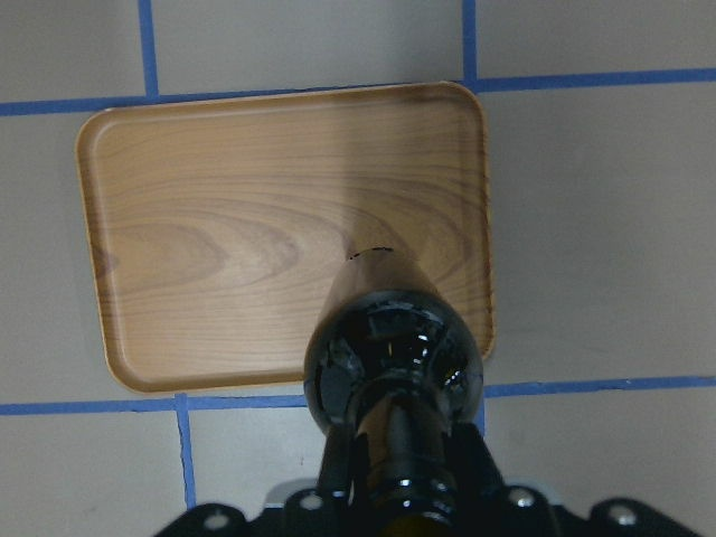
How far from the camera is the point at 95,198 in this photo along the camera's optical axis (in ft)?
1.31

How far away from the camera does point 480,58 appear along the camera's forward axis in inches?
15.26

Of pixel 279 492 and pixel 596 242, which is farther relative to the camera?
pixel 279 492

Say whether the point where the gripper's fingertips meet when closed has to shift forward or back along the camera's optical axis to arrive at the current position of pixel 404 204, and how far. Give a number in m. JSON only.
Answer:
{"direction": "forward", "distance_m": 0.240}

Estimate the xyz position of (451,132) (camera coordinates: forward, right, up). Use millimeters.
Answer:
(392, 67, 102)

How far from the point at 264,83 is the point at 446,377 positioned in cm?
28.8

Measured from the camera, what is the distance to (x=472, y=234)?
403mm

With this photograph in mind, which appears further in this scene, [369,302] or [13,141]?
[13,141]

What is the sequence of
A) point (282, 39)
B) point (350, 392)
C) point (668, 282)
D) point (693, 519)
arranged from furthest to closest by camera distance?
point (693, 519) > point (668, 282) > point (282, 39) > point (350, 392)

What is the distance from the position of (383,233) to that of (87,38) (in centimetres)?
26.6

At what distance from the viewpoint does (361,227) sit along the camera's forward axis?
0.40 m

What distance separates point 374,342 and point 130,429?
32.7 cm

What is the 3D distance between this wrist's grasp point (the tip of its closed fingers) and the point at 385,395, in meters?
0.02

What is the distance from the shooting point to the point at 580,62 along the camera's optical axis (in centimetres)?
38.8

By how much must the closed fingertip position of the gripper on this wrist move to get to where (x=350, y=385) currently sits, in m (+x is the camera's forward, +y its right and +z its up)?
(0.030, -0.016, 0.015)

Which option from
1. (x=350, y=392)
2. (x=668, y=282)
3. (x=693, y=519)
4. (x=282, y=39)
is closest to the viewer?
(x=350, y=392)

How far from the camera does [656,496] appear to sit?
43.8cm

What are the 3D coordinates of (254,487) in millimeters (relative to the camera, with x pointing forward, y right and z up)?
(437, -92, -186)

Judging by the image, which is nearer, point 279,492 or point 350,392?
point 350,392

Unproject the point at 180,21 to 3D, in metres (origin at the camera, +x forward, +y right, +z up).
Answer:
(0.384, -0.136, 0.183)

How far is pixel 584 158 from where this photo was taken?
1.306 ft

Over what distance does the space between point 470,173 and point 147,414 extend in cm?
32.7

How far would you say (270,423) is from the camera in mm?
429

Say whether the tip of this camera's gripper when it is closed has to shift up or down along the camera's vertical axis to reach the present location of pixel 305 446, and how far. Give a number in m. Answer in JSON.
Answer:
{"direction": "down", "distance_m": 0.091}

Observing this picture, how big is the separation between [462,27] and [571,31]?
8.1cm

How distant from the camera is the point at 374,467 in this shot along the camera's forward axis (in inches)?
5.15

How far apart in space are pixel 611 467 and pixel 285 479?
0.27 metres
